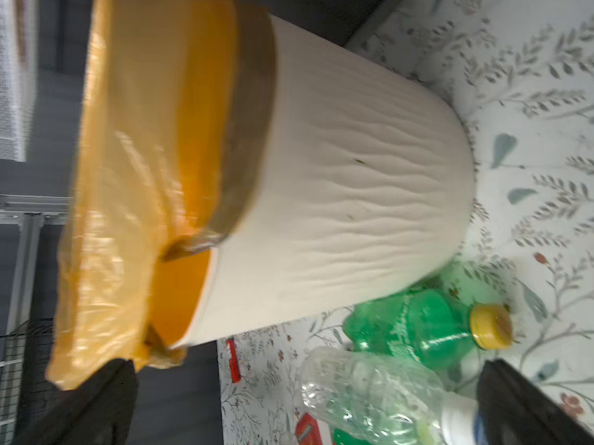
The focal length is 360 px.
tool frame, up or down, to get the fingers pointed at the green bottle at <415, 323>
down
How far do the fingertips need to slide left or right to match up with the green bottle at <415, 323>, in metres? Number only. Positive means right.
+0.092
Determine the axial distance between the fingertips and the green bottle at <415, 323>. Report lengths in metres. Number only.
0.149
